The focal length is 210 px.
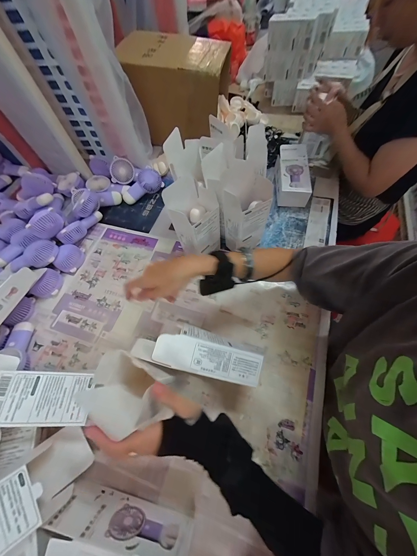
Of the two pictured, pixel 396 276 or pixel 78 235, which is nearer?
pixel 396 276

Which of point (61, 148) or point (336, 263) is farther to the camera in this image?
point (61, 148)

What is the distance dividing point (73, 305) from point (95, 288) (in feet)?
0.220

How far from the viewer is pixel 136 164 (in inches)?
27.12

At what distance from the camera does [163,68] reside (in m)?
0.587

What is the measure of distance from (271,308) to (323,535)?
0.344 metres

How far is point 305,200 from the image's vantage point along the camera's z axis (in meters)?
0.615

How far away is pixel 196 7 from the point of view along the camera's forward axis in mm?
1050

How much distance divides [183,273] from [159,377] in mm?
173

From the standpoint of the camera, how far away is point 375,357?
0.262m

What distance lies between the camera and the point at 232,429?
0.327m

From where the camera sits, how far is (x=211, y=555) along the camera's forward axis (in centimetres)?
32.7

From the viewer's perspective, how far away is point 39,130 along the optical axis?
59.5 centimetres

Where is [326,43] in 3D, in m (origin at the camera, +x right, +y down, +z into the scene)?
(0.437, -0.870, 0.794)

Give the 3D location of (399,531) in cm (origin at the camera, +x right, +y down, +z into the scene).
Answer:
(17.4, 23.1, 19.5)

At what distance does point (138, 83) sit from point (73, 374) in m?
0.763

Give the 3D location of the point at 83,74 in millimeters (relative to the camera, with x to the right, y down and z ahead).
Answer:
(-302, -491, 516)

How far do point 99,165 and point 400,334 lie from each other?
0.857 meters

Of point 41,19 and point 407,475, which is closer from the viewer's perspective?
point 407,475

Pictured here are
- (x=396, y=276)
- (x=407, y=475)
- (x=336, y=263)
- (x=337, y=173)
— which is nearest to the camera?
(x=407, y=475)

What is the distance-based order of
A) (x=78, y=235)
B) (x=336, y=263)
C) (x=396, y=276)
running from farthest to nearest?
(x=78, y=235), (x=336, y=263), (x=396, y=276)

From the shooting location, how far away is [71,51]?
1.592ft

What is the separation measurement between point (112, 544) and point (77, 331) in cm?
36.8
